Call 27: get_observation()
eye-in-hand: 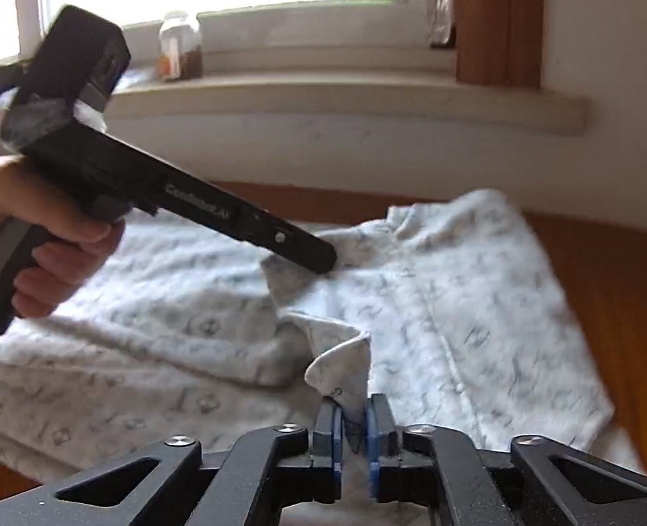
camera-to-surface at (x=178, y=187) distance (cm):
21.3
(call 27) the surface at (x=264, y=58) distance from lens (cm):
56.7
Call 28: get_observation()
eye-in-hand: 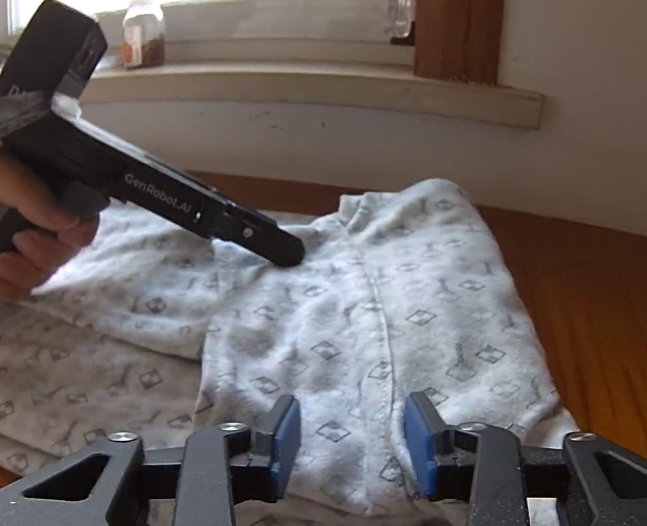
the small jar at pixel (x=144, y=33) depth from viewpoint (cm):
49.8
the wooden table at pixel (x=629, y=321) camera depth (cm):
29.0
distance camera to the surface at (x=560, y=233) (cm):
40.6
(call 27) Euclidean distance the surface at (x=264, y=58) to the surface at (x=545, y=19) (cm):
33.3
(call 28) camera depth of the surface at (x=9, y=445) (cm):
18.5
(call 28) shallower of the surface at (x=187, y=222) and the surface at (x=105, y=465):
surface at (x=105, y=465)
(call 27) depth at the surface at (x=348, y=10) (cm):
51.0
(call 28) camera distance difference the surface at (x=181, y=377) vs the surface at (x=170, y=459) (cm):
12.9
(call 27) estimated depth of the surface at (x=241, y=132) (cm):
50.9
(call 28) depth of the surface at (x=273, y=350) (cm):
20.8
